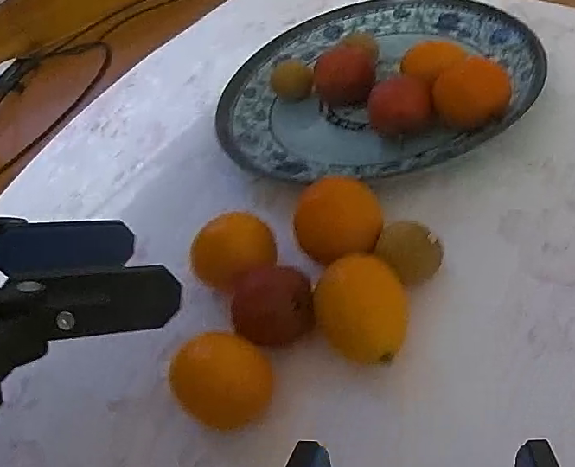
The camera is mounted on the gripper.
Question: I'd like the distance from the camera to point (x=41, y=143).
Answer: 43.3cm

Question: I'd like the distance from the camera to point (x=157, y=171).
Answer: 30.8cm

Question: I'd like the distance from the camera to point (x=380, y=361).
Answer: 17.0cm

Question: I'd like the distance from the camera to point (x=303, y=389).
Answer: 18.7cm

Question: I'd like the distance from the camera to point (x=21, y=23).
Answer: 63.4cm

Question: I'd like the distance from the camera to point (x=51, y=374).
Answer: 23.9cm

